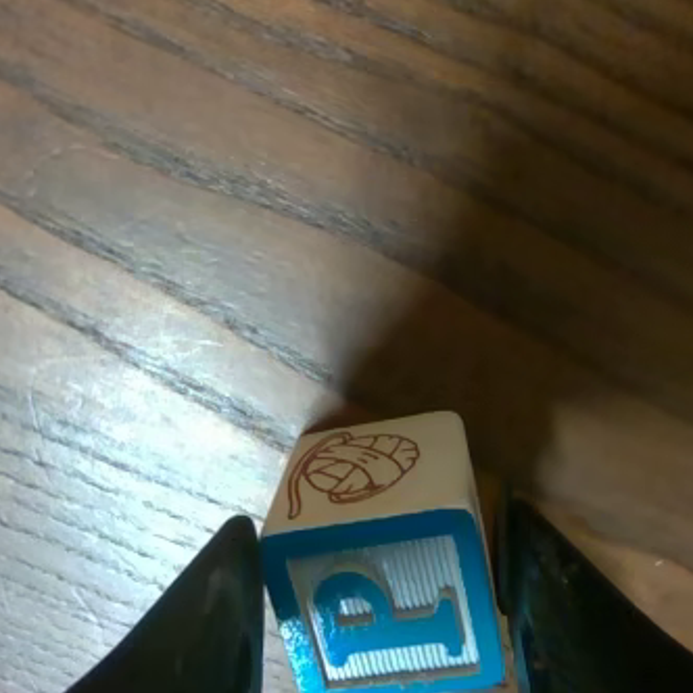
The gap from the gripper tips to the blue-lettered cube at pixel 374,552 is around 10 millimeters.
